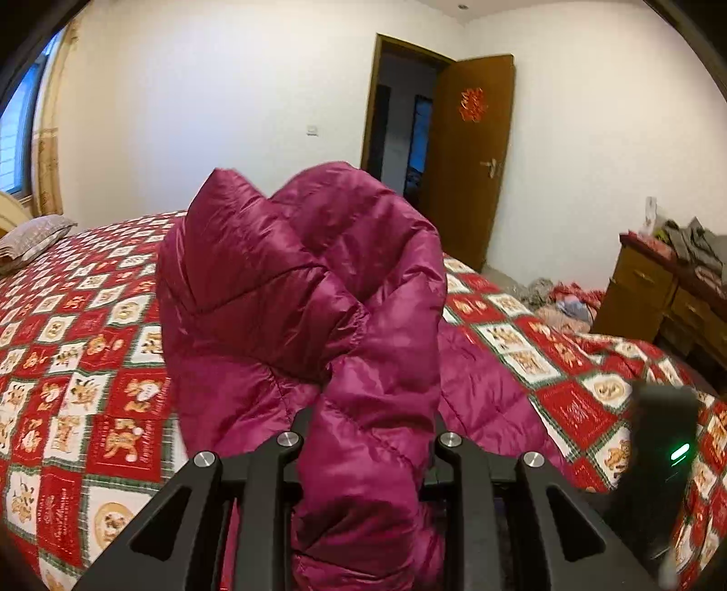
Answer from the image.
[request] Pixel 591,222 and the open brown door @ 473,154: distance (metres)?
[reply] 1.11 m
[request] Need depth of pixel 180,162 from the camera. Answer in metres.
[reply] 1.41 m
[request] Estimate the camera's range to the open brown door @ 473,154. Answer in metres.
[reply] 1.88 m
[request] Is pixel 591,222 set back farther from the camera than pixel 504,90? Reply YES or NO.
[reply] NO
[request] In this picture, how far from the camera is pixel 412,92 (metres)?
[reply] 3.07 m
[request] If I'm looking through this camera, how far away is pixel 529,281 (metres)?
[reply] 1.75 m
